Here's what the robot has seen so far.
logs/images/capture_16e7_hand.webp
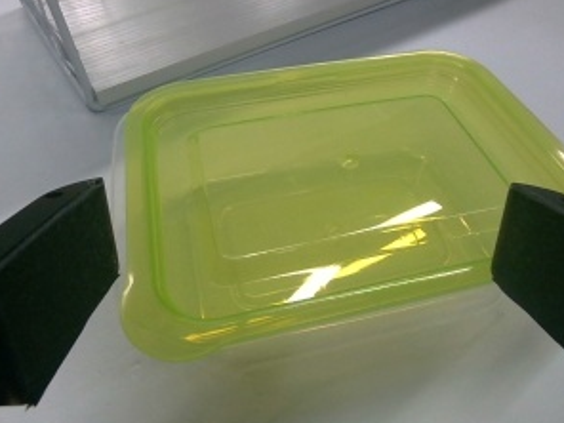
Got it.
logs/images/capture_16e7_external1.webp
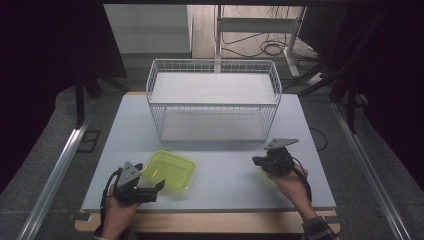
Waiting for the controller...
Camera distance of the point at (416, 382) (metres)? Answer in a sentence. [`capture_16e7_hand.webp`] As far as I can tell, the point at (416, 382) is 0.146 metres from the camera.
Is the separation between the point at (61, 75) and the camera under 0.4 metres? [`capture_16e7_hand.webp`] Yes.
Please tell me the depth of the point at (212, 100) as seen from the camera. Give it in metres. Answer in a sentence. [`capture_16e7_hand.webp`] From where the picture was taken, the point at (212, 100) is about 0.168 metres away.
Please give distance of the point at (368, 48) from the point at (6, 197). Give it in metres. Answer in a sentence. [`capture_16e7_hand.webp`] The distance separating the point at (368, 48) and the point at (6, 197) is roughly 0.229 metres.
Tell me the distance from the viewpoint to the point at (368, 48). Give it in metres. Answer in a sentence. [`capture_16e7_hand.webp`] From the lens, the point at (368, 48) is about 0.275 metres away.
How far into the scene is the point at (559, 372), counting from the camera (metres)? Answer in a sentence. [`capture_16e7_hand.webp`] Relative to the camera, the point at (559, 372) sits at a depth of 0.150 metres.
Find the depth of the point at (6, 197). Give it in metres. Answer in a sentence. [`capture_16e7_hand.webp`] Seen from the camera, the point at (6, 197) lies at a depth of 0.192 metres.
